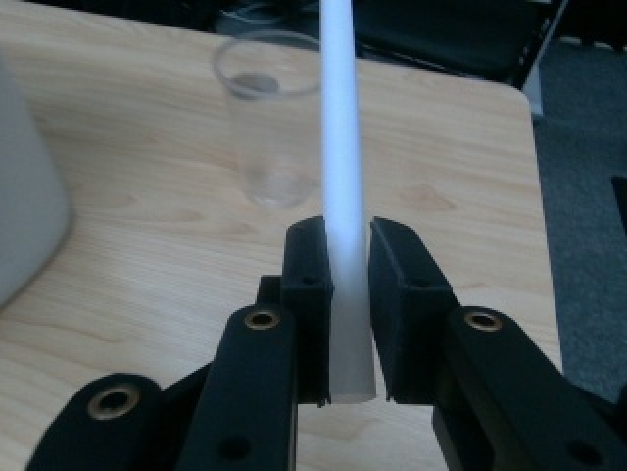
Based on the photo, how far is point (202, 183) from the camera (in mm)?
302

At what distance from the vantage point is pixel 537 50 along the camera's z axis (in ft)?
2.802

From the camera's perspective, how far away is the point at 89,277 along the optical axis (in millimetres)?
245

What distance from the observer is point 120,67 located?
40.0cm

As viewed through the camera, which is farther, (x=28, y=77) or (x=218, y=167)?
(x=28, y=77)

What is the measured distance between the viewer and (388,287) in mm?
83

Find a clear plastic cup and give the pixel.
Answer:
(271, 118)

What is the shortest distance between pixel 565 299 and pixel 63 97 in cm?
106.1

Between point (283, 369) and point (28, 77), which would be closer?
point (283, 369)

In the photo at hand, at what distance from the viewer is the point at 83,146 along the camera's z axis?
321mm

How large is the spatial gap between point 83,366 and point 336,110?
0.177 metres

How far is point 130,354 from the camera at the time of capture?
0.216 m

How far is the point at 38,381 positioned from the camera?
0.668ft

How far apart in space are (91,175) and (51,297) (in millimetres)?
102

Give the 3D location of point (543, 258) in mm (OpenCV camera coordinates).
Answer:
(147, 14, 274)

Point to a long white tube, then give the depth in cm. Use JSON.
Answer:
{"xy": [341, 128], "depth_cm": 13.5}

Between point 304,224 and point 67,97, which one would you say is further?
point 67,97

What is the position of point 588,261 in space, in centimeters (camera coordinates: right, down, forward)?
(69.0, 6.7, 107.6)

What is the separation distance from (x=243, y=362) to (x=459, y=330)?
0.113 feet
